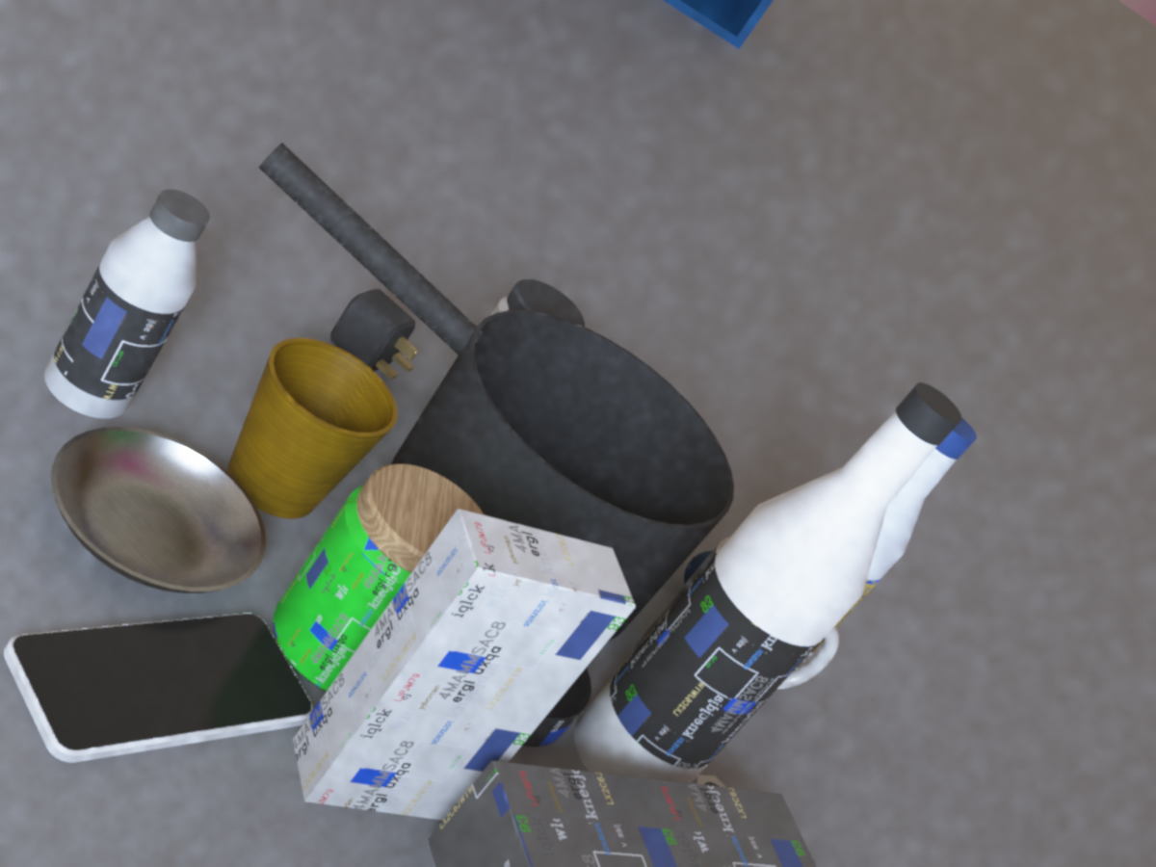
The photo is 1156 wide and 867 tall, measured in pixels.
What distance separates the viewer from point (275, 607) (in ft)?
3.06

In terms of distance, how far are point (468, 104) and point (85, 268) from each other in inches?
25.33

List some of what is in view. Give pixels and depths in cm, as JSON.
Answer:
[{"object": "box", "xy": [460, 667], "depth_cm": 79.6}, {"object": "charger", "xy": [376, 332], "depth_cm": 114.5}]

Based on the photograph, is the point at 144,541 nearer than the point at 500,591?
No

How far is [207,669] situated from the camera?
0.85m

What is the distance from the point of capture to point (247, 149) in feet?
4.32

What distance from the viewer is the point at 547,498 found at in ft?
3.23

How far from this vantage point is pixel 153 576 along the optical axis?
2.916 feet

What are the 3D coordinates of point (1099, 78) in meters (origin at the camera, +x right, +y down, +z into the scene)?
(1.238, -0.842, 3.929)

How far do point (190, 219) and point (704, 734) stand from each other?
40.8cm

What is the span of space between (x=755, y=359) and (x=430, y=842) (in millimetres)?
797

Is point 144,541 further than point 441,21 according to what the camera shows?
No

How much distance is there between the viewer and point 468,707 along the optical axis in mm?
819

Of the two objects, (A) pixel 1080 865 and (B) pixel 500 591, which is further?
(A) pixel 1080 865

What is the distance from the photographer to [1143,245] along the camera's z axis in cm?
285.2

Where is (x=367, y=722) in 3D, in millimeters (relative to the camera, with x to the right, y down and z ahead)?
(-102, 141, 805)

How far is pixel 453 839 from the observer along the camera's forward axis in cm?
84.3

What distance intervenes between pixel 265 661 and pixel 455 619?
0.523ft
